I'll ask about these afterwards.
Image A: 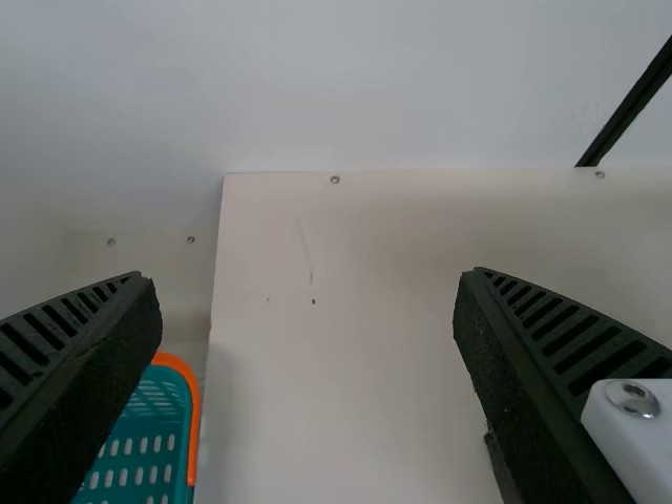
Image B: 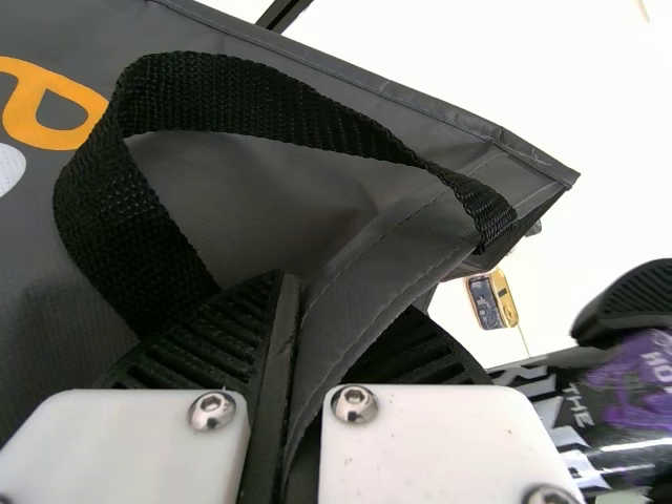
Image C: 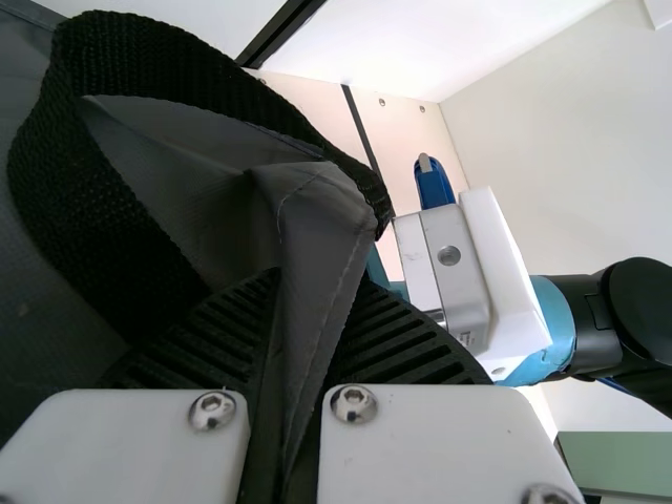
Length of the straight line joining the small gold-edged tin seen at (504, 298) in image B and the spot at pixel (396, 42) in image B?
Roughly 47.6 centimeters.
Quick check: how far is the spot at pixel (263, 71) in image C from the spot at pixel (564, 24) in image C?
Around 51.6 centimeters.
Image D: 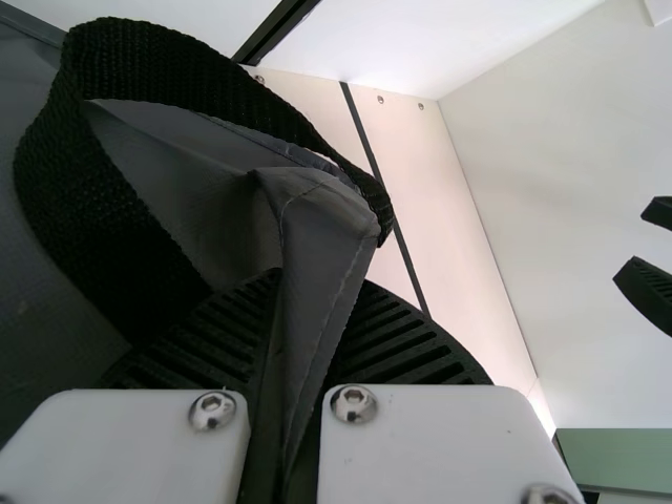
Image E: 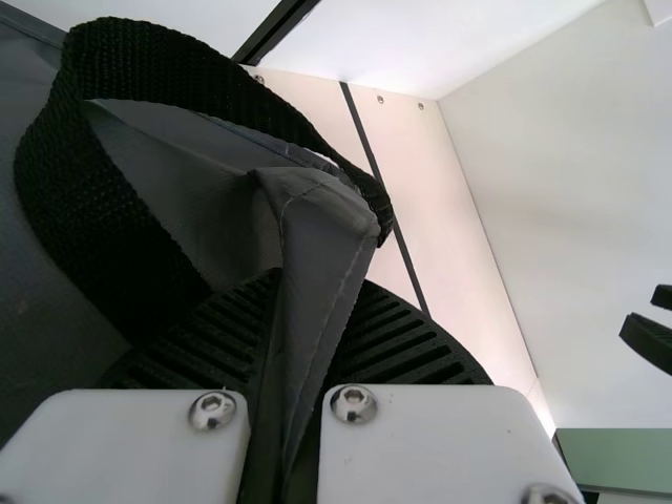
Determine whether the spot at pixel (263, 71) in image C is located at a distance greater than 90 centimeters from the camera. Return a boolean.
False
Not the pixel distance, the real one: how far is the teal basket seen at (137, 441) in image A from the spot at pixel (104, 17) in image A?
Looks like 51.9 centimeters.
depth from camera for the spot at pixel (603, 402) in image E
77.3 centimeters or so.
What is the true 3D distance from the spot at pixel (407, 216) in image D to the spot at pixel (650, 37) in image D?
Approximately 44.6 centimeters.
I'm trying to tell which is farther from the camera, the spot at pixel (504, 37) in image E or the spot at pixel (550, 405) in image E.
It would be the spot at pixel (550, 405) in image E.
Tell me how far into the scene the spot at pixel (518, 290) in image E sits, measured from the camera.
82.6 centimeters from the camera.
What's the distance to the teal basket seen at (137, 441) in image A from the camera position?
It's 54.7 centimeters away.
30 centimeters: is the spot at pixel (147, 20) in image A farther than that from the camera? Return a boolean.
True
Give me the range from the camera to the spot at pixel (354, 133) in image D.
59.9 centimeters or so.
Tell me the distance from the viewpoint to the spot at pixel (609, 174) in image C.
67.8 centimeters or so.
